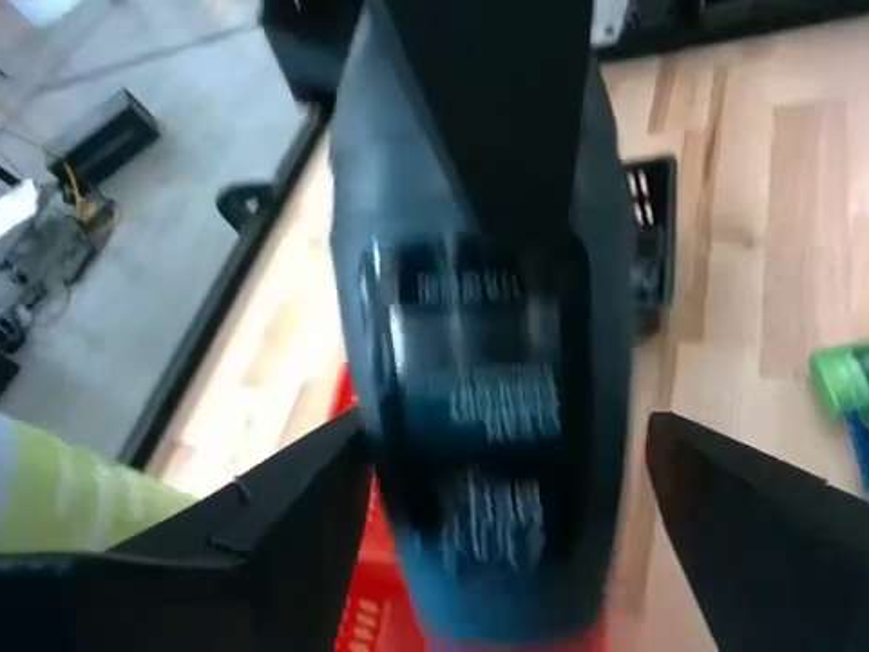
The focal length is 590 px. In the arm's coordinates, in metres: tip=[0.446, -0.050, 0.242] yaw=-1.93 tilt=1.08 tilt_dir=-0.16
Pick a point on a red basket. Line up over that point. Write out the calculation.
Red basket: at (373, 589)
Where the gripper would land: (511, 434)
Error right in the picture ≈ -0.138 m
Error up in the picture ≈ 0.043 m, ignoring height (the point only appears below the landing spot because of the viewpoint)
Picture right, in the arm's axes = (cos(yaw), sin(yaw)) = (cos(-1.93), sin(-1.93)) = (-0.352, -0.936)
Picture up, in the arm's axes = (-sin(yaw), cos(yaw)) = (0.936, -0.352)
Move = error right × picture right + error up × picture up = -0.138 × (-0.352, -0.936) + 0.043 × (0.936, -0.352) = (0.089, 0.114) m
Goal = tip + move = (0.446, -0.050) + (0.089, 0.114) = (0.535, 0.064) m
Length of the move = √(0.089² + 0.114²) = 0.145 m
Lined up already (within 0.02 m)? 0.145 ≥ 0.02, so no
